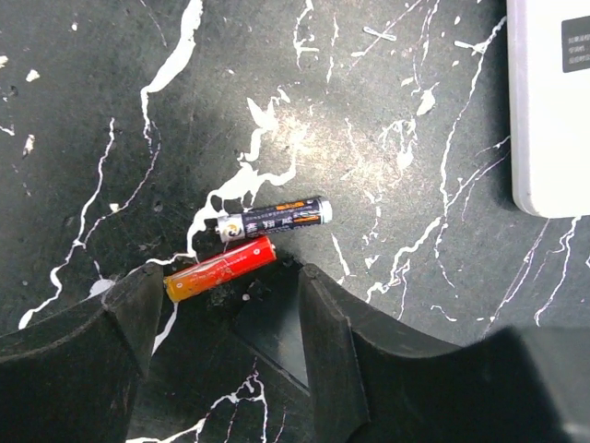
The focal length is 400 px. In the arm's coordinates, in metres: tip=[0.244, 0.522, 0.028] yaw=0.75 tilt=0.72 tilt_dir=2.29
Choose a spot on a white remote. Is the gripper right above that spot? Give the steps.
White remote: at (576, 101)
Spot straight below the gripper: (227, 272)
Offset right in the picture: about 0.121 m
Offset up in the picture: about 0.061 m
Picture right, in the arm's axes = (cos(yaw), sin(yaw)) = (cos(0.75), sin(0.75)) = (0.732, 0.682)
Picture up, in the arm's axes = (-sin(yaw), cos(yaw)) = (-0.682, 0.732)
Move = offset right * picture right + offset up * picture up = 0.121 * (0.732, 0.682) + 0.061 * (-0.682, 0.732) = (0.047, 0.127) m
New position = tip + move = (0.244, 0.522) + (0.047, 0.127) = (0.291, 0.649) m
Distance to move = sqrt(0.047^2 + 0.127^2) = 0.135 m
Lined up (within 0.02 m)? 0.135 >= 0.02, so no
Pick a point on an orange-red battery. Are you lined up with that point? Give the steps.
Orange-red battery: at (219, 268)
Spot straight below the gripper: (227, 272)
Offset right in the picture: about -0.003 m
Offset up in the picture: about 0.003 m
Picture right, in the arm's axes = (cos(yaw), sin(yaw)) = (cos(0.75), sin(0.75)) = (0.732, 0.682)
Picture up, in the arm's axes = (-sin(yaw), cos(yaw)) = (-0.682, 0.732)
Move = offset right * picture right + offset up * picture up = -0.003 * (0.732, 0.682) + 0.003 * (-0.682, 0.732) = (-0.004, 0.000) m
New position = tip + move = (0.244, 0.522) + (-0.004, 0.000) = (0.240, 0.522) m
Distance to move = sqrt((-0.004)^2 + 0.000^2) = 0.004 m
Lined up (within 0.02 m)? 0.004 < 0.02, so yes
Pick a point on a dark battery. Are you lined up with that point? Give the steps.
Dark battery: at (274, 220)
Spot straight below the gripper: (227, 272)
Offset right in the picture: about 0.017 m
Offset up in the picture: about 0.020 m
Picture right, in the arm's axes = (cos(yaw), sin(yaw)) = (cos(0.75), sin(0.75)) = (0.732, 0.682)
Picture up, in the arm's axes = (-sin(yaw), cos(yaw)) = (-0.682, 0.732)
Move = offset right * picture right + offset up * picture up = 0.017 * (0.732, 0.682) + 0.020 * (-0.682, 0.732) = (-0.001, 0.026) m
New position = tip + move = (0.244, 0.522) + (-0.001, 0.026) = (0.243, 0.548) m
Distance to move = sqrt((-0.001)^2 + 0.026^2) = 0.026 m
Lined up (within 0.02 m)? 0.026 >= 0.02, so no
